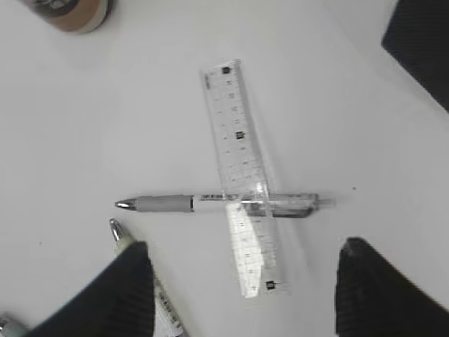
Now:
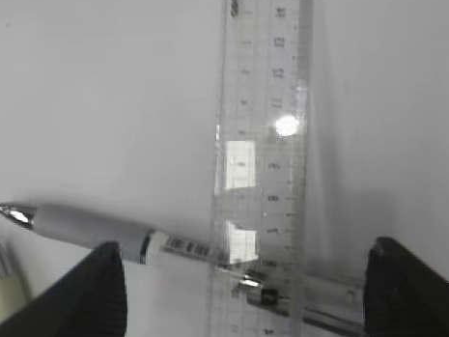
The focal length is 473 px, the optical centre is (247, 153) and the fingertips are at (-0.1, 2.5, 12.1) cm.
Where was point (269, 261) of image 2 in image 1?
[251, 190]
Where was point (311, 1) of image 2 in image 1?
[241, 75]
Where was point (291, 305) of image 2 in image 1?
[267, 210]
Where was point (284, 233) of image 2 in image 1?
[254, 176]
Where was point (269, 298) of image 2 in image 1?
[255, 206]
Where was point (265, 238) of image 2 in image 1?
[246, 181]
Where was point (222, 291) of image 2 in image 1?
[232, 210]
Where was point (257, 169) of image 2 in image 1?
[235, 152]
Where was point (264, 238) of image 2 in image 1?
[245, 181]
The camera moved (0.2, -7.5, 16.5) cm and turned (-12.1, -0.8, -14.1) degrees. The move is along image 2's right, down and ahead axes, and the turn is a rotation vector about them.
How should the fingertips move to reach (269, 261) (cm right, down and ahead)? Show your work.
Same point in image 1: (251, 190)
Lens distortion: small
Without the rotation = (251, 190) rotated by (12.1, 0.8, 14.1) degrees = (261, 91)
Parallax in y = 91 - 261 = -170 px
Pixels from centre = 91 - 153 = -62 px
Depth = (focal length * move down - pixels from centre * move ahead) / parallax = (473 * (-7.5) - (-62) * 16.5) / (-170) = (-3547.5 - (-1023)) / (-170) = -2524.5 / (-170) = 14.8 cm
Right of the camera = (x - centre x) * depth / focal length = (269 - 247) * 14.8 / 473 = 0.7 cm
Down from the camera = (y - centre y) * depth / focal length = (261 - 153) * 14.8 / 473 = 3.4 cm
From the fingertips = (right, down, depth) - fingertips = (0.7, 3.4, 14.8) - (-0.1, 2.5, 12.1) = (0.8, 0.9, 2.7) cm
Between the fingers? no
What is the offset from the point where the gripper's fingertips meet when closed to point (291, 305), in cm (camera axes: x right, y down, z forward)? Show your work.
Same point in image 1: (267, 210)
Lens distortion: small
Without the rotation = (267, 210) rotated by (12.1, 0.8, 14.1) degrees = (271, 115)
Parallax in y = 115 - 305 = -190 px
Pixels from centre = 115 - 153 = -38 px
Depth = (focal length * move down - pixels from centre * move ahead) / parallax = (473 * (-7.5) - (-38) * 16.5) / (-190) = (-3547.5 - (-627)) / (-190) = -2920.5 / (-190) = 15.4 cm
Right of the camera = (x - centre x) * depth / focal length = (291 - 247) * 15.4 / 473 = 1.4 cm
Down from the camera = (y - centre y) * depth / focal length = (305 - 153) * 15.4 / 473 = 4.9 cm
From the fingertips = (right, down, depth) - fingertips = (1.4, 4.9, 15.4) - (-0.1, 2.5, 12.1) = (1.5, 2.4, 3.3) cm
Between the fingers? no
